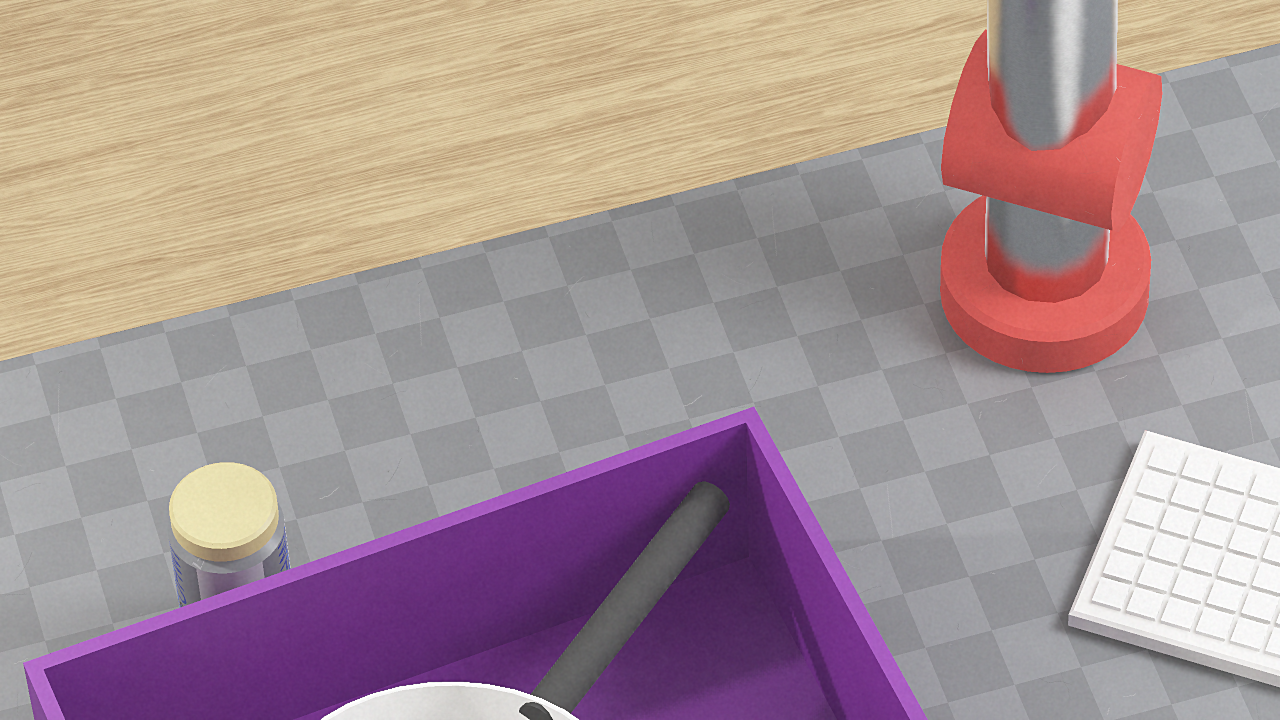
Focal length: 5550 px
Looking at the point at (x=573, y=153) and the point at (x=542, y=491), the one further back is the point at (x=573, y=153).
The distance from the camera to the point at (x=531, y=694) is 2.79 metres.
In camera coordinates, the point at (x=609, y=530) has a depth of 2.89 metres.
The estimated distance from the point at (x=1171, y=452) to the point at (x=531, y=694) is 0.40 metres.
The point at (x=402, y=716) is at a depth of 2.80 metres.
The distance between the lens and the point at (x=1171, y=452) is 2.98 metres.
